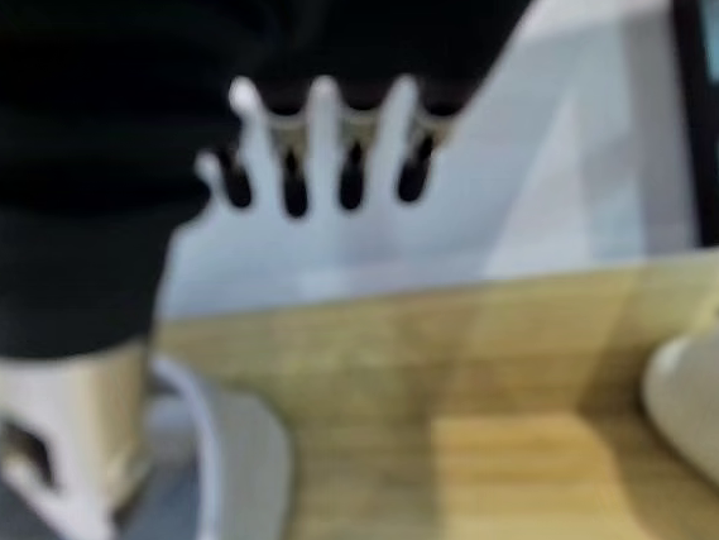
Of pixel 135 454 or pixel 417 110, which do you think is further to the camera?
pixel 135 454

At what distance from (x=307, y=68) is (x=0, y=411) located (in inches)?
6.57

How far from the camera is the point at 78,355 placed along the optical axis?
0.384ft

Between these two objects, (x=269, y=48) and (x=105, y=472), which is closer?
(x=269, y=48)

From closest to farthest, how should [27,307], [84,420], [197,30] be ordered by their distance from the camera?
[197,30] < [27,307] < [84,420]

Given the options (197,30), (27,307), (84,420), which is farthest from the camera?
(84,420)

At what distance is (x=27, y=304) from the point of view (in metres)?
0.10

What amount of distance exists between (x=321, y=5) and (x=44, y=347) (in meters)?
0.12

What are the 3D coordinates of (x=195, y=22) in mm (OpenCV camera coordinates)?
(-30, -45, 71)

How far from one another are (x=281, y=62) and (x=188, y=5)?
0.74 inches

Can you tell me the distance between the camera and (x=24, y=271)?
0.09 metres

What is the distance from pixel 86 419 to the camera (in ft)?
0.46

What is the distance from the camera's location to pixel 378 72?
8.8 cm

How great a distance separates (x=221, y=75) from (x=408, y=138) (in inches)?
2.58

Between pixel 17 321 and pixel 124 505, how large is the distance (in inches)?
4.73

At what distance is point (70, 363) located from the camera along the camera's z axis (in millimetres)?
121

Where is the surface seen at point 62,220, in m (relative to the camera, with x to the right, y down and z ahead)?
(-0.062, -0.010, 0.080)

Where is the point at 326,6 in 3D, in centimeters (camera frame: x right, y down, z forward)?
(-0.6, -4.6, 7.1)

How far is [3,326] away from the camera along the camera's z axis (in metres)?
0.10

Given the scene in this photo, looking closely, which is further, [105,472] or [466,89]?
[105,472]

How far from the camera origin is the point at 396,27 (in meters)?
0.08

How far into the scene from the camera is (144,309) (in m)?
0.12
